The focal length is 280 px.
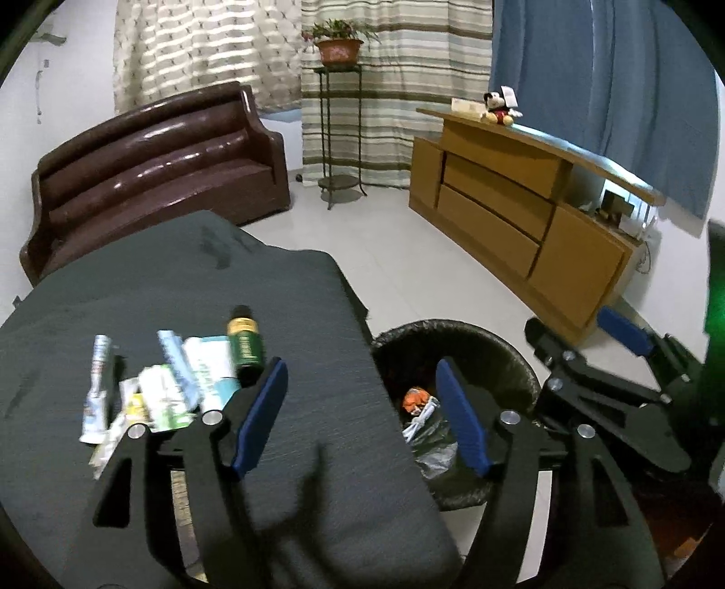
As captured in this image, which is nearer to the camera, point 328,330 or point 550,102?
point 328,330

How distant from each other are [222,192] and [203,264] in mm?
1324

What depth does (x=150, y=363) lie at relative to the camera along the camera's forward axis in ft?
0.622

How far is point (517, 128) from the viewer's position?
1.023m

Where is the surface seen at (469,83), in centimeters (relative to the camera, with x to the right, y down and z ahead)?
(71.0, -139.7, 136.9)

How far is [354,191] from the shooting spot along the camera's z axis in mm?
1930

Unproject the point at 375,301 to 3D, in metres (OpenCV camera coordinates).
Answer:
(0.049, 0.032, 1.119)

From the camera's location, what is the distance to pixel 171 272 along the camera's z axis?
1.075 feet

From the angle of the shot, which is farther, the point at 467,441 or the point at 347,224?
the point at 347,224

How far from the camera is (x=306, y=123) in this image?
184.4 cm

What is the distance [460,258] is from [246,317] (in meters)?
1.285

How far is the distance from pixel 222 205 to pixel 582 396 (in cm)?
174.0

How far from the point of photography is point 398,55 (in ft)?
4.434

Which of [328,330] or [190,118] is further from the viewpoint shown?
[190,118]

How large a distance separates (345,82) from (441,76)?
64.1 cm

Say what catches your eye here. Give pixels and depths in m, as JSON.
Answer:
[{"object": "brown sofa", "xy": [150, 168], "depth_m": 1.336}, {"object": "black-lined trash bin", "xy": [499, 345], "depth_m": 0.330}, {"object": "plant stand", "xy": [339, 183], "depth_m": 1.809}, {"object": "wooden sideboard", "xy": [521, 213], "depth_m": 0.947}, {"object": "dark-clothed table", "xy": [190, 290], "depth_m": 0.262}, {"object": "green bottle", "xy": [245, 345], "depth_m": 0.191}]

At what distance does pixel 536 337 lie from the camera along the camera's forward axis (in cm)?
14.0

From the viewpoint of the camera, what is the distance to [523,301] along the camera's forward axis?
1.087 m
